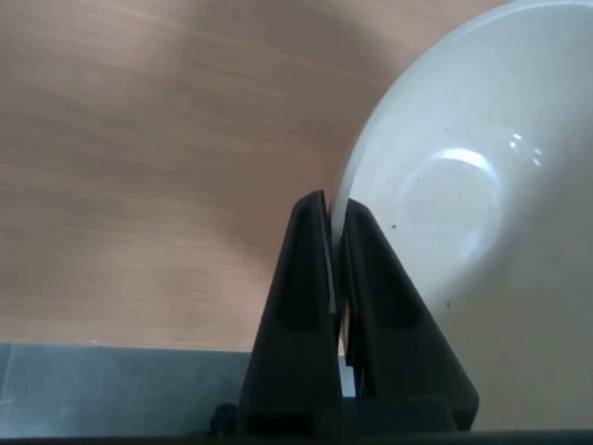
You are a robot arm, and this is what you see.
Is point [476, 351] less than 80 mm away from where the picture was taken?
=> Nope
Camera-to-point [458, 127] range? Reply in plain English.
=> Approximately 175 mm.
Is point [126, 278] nearer the camera than point [225, 372] is?
=> Yep
How far into the scene is point [101, 242], counting from the camera? Reply in plain English.
=> Estimated at 167 mm.
What depth would a depth sensor at the camera report for point [498, 397]? Reply in plain English.
=> It's roughly 161 mm from the lens.
